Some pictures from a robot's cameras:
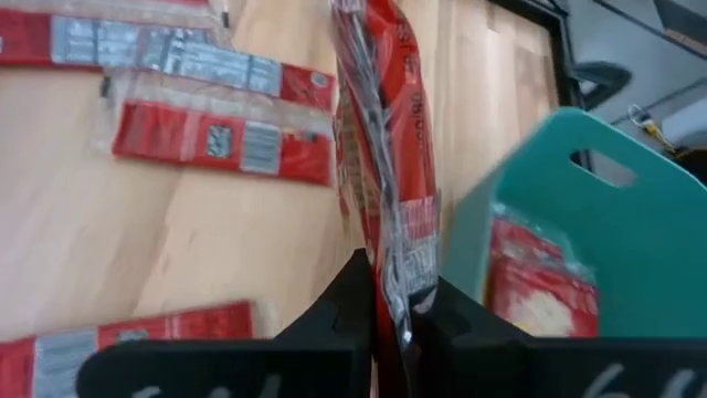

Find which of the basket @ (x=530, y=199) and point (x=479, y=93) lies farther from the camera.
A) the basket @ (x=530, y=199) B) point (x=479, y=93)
B
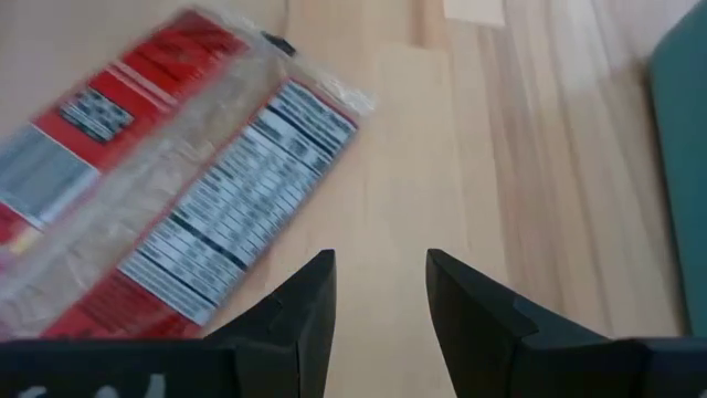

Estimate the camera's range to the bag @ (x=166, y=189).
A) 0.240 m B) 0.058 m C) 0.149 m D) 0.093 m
C
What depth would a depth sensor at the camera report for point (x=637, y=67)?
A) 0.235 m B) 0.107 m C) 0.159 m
A
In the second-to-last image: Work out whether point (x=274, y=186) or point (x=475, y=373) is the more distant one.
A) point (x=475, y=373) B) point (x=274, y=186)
B
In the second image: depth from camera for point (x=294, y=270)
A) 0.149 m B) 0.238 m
A
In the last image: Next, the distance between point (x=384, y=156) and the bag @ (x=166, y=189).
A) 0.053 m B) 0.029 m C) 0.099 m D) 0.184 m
C
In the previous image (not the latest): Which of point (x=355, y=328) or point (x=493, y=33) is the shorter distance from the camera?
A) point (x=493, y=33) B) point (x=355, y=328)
B
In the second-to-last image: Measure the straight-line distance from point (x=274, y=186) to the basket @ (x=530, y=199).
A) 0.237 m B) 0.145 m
A
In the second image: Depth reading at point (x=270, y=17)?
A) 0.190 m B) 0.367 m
A
